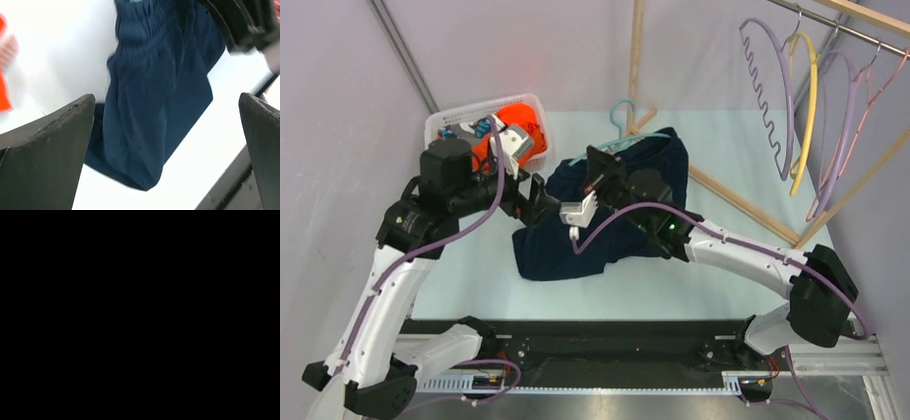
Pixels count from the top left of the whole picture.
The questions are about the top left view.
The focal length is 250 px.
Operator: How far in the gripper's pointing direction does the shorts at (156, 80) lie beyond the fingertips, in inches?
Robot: 2.1 inches in the pointing direction.
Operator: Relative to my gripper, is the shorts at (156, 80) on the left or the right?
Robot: The answer is left.
